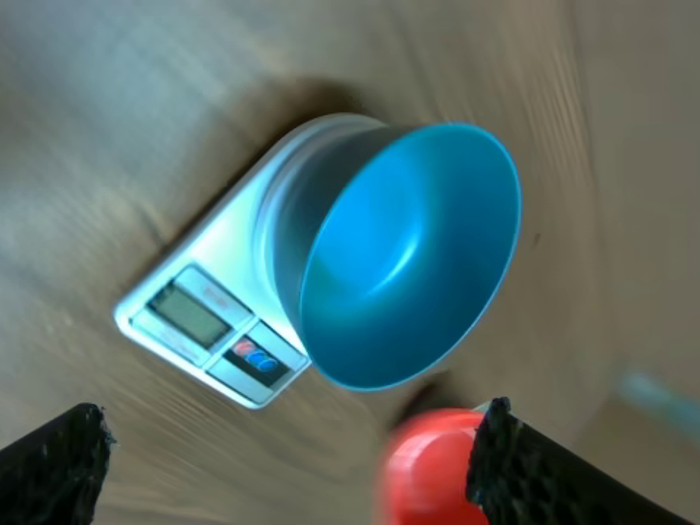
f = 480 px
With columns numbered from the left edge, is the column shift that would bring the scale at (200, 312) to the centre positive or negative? positive
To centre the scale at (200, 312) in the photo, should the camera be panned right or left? left
